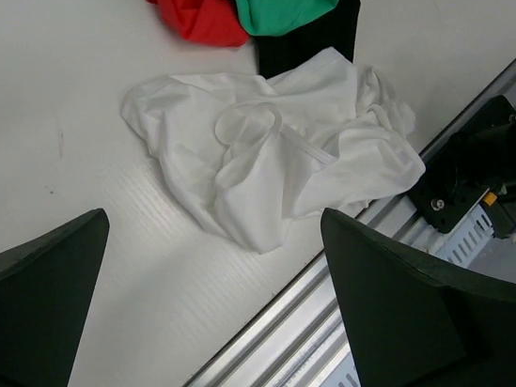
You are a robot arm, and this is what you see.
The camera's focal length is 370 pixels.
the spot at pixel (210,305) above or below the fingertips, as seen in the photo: below
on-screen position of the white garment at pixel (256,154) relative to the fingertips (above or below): above
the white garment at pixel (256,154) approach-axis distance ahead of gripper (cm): 13.4
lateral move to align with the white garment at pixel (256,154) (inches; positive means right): 1.4
